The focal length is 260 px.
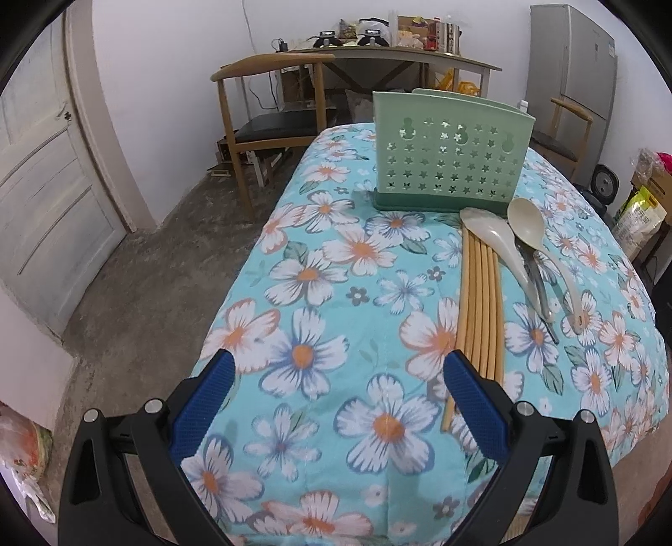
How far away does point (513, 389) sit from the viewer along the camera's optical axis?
14.3 centimetres

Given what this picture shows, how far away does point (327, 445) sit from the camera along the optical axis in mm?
137

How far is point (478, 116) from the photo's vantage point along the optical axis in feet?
0.640

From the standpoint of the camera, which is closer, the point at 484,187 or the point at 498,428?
the point at 498,428

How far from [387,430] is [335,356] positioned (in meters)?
0.063

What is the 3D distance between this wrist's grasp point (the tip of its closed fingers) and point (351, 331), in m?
0.058

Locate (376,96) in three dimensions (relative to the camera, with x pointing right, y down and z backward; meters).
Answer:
(0.039, -0.181, -0.201)

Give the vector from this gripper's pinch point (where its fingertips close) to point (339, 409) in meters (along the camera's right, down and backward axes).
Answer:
(0.002, 0.046, -0.021)

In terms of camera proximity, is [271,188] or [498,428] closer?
[498,428]

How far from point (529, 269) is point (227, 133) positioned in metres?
0.987

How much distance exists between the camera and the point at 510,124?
0.621ft

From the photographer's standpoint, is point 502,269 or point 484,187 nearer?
point 502,269

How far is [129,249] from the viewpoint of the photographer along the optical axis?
3.573 feet

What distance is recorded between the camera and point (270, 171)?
1.329 m

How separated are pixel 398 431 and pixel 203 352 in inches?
6.16

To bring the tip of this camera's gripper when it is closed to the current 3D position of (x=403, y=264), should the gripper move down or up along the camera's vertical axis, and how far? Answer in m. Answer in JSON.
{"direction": "up", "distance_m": 0.052}

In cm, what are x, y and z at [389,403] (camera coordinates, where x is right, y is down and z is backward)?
(3.5, 7.8, -15.3)

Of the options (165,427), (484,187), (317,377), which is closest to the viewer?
(165,427)

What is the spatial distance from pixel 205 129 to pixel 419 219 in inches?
71.33

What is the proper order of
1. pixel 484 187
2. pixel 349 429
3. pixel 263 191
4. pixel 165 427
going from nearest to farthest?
1. pixel 165 427
2. pixel 349 429
3. pixel 484 187
4. pixel 263 191

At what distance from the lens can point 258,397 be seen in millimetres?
156

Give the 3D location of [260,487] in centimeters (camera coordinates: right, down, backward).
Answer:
(-4.8, 13.1, -12.2)

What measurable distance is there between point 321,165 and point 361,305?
24.1 centimetres

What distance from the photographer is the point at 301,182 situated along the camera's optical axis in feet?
1.065

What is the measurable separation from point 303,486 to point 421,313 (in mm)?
153

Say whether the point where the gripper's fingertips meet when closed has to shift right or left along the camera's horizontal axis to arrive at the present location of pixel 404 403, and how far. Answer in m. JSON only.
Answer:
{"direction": "right", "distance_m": 0.045}

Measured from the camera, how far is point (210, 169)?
155.5cm
